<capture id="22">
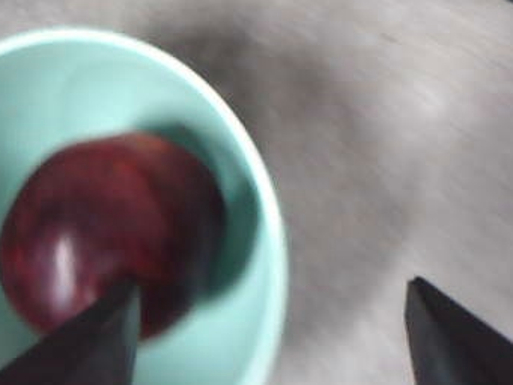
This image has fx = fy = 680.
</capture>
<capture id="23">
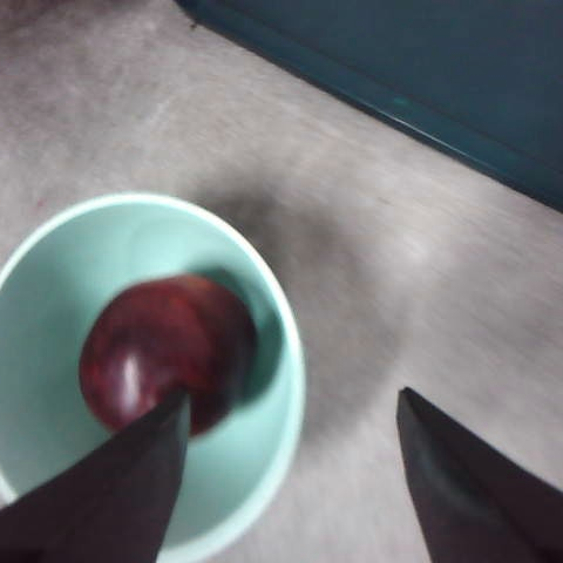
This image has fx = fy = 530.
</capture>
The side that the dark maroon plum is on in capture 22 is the left.
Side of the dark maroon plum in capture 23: left.
